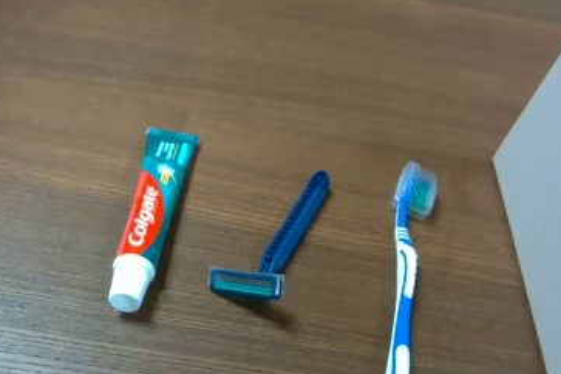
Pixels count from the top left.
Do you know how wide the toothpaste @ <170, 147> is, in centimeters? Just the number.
2.2
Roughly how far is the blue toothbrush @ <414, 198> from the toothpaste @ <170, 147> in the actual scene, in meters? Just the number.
0.157
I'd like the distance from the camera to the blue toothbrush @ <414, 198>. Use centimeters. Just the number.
31.2
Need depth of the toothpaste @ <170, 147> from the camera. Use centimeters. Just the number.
32.2
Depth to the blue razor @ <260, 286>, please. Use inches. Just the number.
10.1
